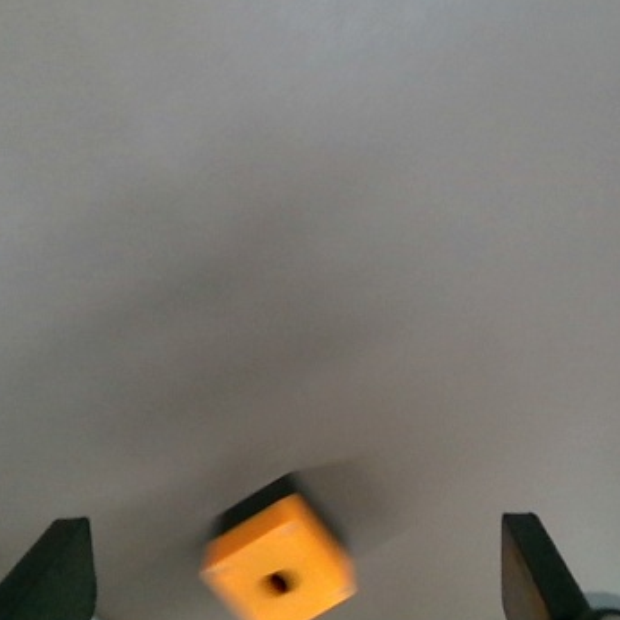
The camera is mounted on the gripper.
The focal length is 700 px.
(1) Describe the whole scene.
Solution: Most of the view is a plain, smooth grey surface with soft shadows across it. Near the bottom is a slightly blurry orange block with a dark hole in its face and a black part behind it. Dark gripper fingers poke in at the lower left and lower right.
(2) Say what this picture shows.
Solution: An orange block with a dark hole in it sits on a plain grey surface, between two dark gripper fingers at the bottom of the view.
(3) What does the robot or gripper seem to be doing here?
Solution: Probably reaching for a block
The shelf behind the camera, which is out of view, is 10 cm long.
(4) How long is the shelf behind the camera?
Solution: 10 cm
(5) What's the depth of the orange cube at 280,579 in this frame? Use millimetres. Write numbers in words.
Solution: four hundred ninety-eight millimetres
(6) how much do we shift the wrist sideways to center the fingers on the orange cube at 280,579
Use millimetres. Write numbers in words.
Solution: left thirty-one millimetres
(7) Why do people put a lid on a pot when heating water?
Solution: A lid keeps the heat in, so the water boils sooner.
